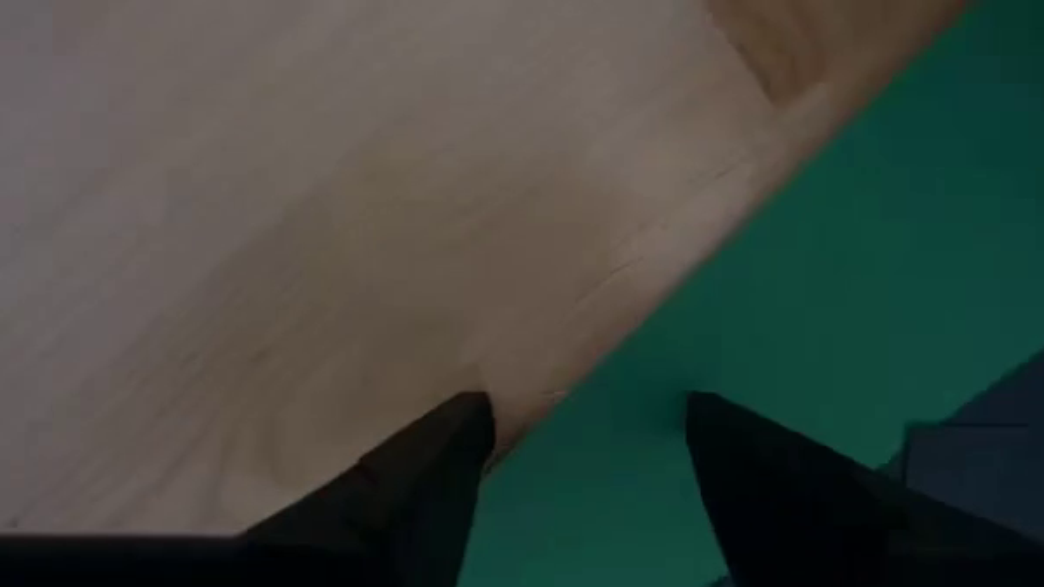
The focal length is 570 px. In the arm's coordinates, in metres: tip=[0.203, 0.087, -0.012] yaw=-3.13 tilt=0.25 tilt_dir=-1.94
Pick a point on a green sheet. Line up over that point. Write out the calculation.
Green sheet: pixel (893, 286)
Going straight down, the gripper lands at: (582, 415)
Error right in the image ≈ 0.061 m
Error up in the image ≈ 0.025 m
Image right, in the arm's axes = (cos(yaw), sin(yaw)) = (cos(-3.13), sin(-3.13)) = (-1.000, -0.012)
Image up, in the arm's axes = (-sin(yaw), cos(yaw)) = (0.012, -1.000)
Move = error right × image right + error up × image up = 0.061 × (-1.000, -0.012) + 0.025 × (0.012, -1.000) = (-0.061, -0.026) m
Goal = tip + move = (0.203, 0.087) + (-0.061, -0.026) = (0.142, 0.061) m
Length of the move = √((-0.061)² + (-0.026)²) = 0.066 m
Already lined up (within 0.02 m)? 0.066 ≥ 0.02, so no
